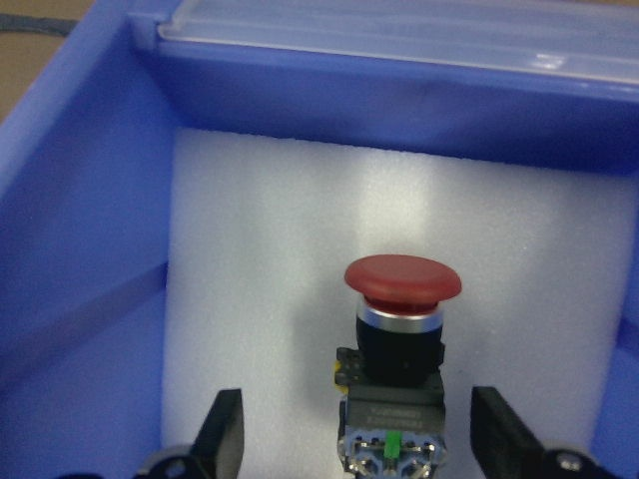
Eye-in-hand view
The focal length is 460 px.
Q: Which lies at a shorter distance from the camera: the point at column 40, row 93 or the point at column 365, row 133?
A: The point at column 40, row 93 is closer.
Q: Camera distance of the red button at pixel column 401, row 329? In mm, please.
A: Depth: 147 mm.
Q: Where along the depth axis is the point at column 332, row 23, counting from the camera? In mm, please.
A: 138 mm, roughly.
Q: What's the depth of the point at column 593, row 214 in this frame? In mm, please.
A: That's 170 mm.
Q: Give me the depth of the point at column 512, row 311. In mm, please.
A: Looks like 178 mm.
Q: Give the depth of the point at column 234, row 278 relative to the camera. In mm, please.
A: About 184 mm from the camera.
